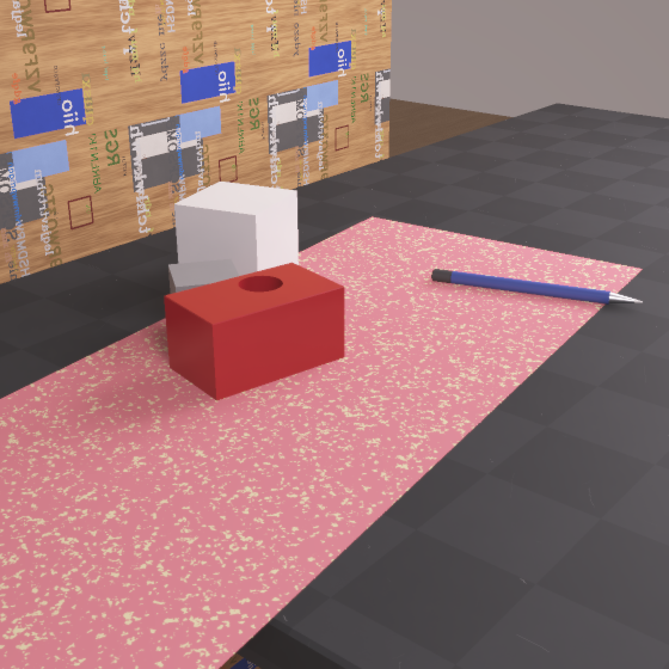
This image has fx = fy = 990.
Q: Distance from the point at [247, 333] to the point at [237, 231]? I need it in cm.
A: 13.4 cm
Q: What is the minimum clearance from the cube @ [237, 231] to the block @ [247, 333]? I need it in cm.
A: 5.1 cm
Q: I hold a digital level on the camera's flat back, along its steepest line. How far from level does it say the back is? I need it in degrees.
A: 66°
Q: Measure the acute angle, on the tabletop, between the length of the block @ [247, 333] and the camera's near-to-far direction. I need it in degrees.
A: 52°
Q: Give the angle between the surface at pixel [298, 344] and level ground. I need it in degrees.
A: 90°
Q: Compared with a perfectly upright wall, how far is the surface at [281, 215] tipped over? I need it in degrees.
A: 0°
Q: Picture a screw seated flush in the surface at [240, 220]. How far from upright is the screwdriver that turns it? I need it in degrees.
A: 89°
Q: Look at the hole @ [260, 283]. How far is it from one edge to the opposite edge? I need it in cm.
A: 2.6 cm
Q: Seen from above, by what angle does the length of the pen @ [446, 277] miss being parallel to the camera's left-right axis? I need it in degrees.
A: 21°
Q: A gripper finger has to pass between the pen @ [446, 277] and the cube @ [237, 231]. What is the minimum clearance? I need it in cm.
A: 9.7 cm
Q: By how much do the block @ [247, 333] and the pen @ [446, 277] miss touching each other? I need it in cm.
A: 12.5 cm
